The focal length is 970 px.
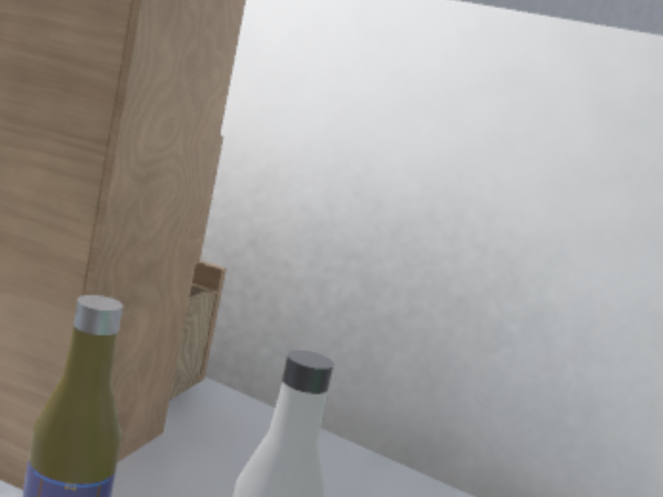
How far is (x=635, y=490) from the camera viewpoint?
100.3 centimetres

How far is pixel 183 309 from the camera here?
3.154 feet

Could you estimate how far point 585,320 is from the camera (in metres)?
1.009

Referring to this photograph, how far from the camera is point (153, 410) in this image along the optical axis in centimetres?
95.8

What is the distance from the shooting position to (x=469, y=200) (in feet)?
3.458

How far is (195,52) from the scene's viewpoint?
2.736ft
